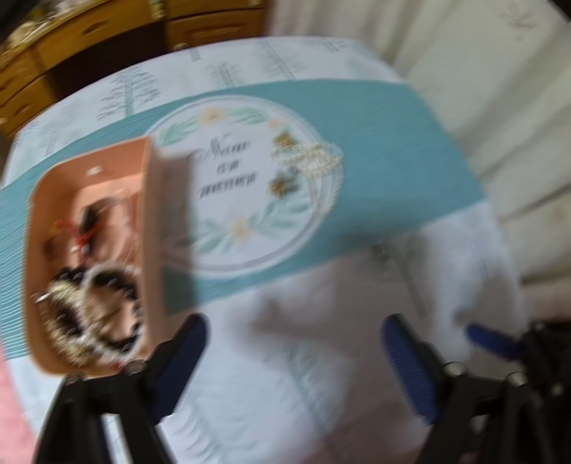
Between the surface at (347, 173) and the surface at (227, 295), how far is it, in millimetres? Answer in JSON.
{"estimate_mm": 164}
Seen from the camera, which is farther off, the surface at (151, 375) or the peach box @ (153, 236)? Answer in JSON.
{"estimate": "peach box @ (153, 236)"}
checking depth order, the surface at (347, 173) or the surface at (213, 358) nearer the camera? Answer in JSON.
{"estimate": "surface at (213, 358)"}
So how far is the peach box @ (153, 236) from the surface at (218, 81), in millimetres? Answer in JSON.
{"estimate_mm": 218}
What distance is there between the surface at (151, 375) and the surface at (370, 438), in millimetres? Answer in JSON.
{"estimate_mm": 206}
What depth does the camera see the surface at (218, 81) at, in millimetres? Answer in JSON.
{"estimate_mm": 268}
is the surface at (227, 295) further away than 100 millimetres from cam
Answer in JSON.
{"estimate": true}
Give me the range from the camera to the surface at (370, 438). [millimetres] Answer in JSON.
{"estimate_mm": 156}
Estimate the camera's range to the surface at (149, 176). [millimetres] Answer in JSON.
{"estimate_mm": 165}
